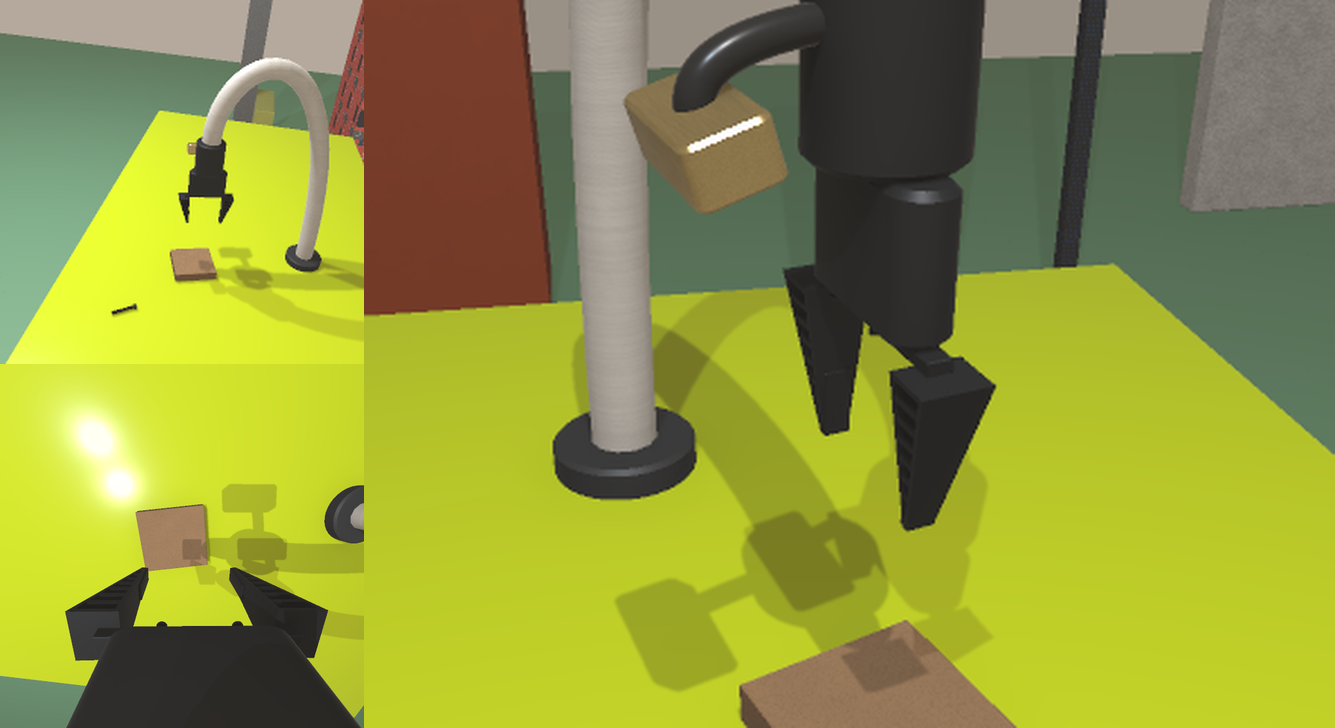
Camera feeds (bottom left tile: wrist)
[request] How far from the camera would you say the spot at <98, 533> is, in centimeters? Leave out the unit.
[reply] 28.0
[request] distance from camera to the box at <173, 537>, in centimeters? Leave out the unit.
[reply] 26.5
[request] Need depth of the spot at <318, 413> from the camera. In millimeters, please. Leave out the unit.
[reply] 244
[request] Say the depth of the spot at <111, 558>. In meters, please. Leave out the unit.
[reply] 0.294
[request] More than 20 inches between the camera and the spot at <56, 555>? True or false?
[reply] false
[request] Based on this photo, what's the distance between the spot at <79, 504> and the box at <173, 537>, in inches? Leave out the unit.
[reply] 5.9
